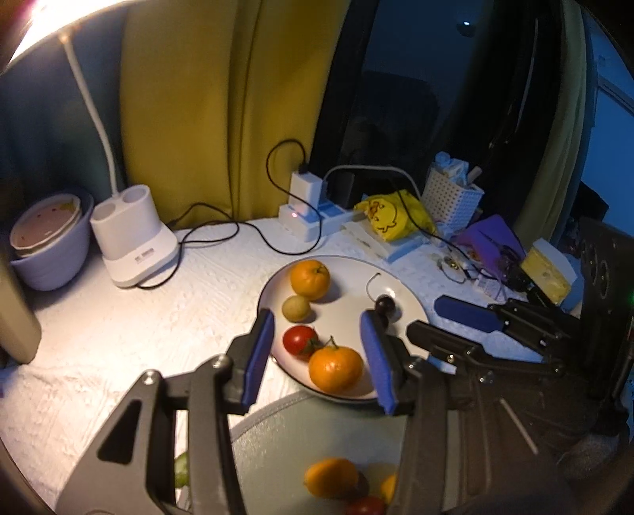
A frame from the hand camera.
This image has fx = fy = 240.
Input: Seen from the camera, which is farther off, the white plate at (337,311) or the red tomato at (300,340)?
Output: the white plate
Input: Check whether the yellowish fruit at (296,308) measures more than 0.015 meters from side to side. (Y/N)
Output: Y
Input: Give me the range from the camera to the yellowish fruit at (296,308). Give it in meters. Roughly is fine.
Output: 0.23 meters
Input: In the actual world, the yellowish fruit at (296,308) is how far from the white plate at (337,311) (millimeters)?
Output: 53 millimeters
